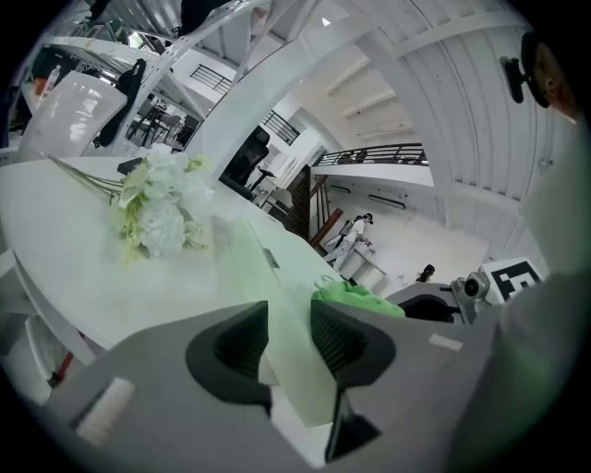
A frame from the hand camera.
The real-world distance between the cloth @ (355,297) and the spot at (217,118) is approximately 919 mm.
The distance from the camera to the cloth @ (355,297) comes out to 114 mm.
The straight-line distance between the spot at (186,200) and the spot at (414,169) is 3451 mm.
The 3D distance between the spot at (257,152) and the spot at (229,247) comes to 1595 mm.
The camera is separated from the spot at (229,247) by 227 mm.
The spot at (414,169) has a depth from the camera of 2098 mm.
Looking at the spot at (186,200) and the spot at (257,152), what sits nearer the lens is the spot at (186,200).
